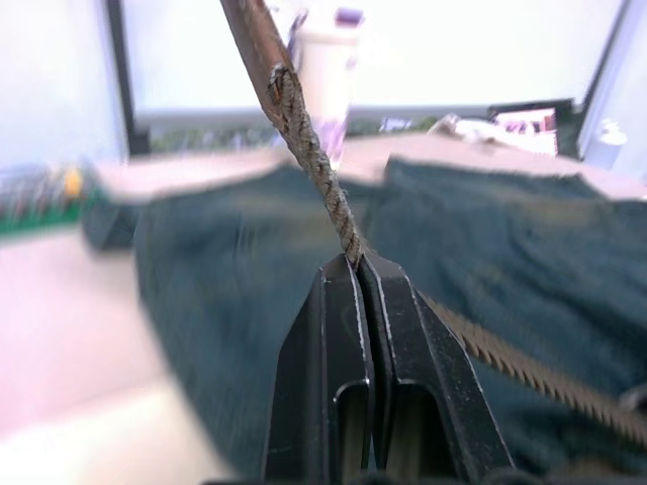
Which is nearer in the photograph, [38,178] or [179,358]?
[179,358]

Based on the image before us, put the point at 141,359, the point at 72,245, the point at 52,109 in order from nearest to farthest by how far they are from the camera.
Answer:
the point at 141,359 → the point at 72,245 → the point at 52,109

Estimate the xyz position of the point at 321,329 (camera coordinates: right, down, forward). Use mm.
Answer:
(0, 15, 67)

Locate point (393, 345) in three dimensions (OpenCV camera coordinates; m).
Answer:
(0.011, 0.017, 0.065)

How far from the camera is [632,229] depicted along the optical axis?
15.44 inches

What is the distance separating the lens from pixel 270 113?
0.283ft

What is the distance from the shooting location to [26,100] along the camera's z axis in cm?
56.2

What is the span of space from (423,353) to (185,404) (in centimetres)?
16.0

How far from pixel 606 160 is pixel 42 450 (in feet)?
4.070

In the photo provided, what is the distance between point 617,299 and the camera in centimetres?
29.4

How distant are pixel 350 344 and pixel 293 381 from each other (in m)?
0.011

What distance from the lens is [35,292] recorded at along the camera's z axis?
25.4 centimetres

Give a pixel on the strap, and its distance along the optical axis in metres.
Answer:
(312, 151), 0.083 metres

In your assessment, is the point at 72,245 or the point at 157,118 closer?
the point at 72,245

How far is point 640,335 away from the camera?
0.754 ft

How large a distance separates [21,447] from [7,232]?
210 millimetres

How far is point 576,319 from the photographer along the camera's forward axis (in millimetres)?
254

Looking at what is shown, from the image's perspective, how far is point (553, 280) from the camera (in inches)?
11.77
